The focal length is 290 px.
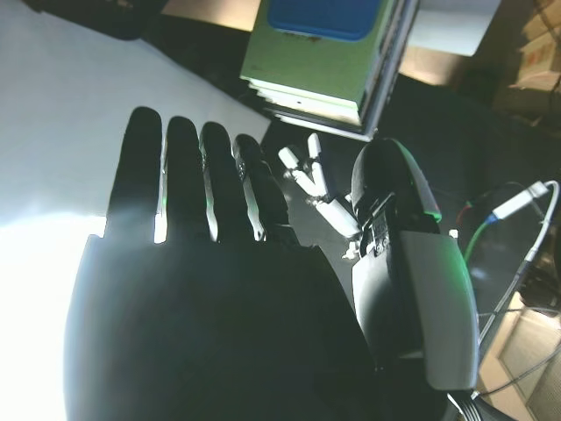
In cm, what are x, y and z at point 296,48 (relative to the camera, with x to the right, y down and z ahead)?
(1.0, -25.9, 40.9)

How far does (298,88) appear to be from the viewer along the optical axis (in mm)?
403

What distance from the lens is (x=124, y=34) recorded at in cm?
30.6

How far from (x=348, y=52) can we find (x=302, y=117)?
0.461ft

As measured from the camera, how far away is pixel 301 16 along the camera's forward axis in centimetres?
40.6

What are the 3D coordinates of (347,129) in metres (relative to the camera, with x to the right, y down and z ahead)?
(0.097, -0.171, 0.489)

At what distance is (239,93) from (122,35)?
1.365ft

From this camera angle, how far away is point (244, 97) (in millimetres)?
717

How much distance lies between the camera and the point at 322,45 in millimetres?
401

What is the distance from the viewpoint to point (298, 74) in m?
0.405

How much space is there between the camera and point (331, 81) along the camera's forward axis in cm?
39.4

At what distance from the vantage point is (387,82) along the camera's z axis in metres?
0.465

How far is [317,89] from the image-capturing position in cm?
39.7

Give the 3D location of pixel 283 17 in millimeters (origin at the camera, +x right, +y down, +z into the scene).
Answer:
(-9, -307, 413)
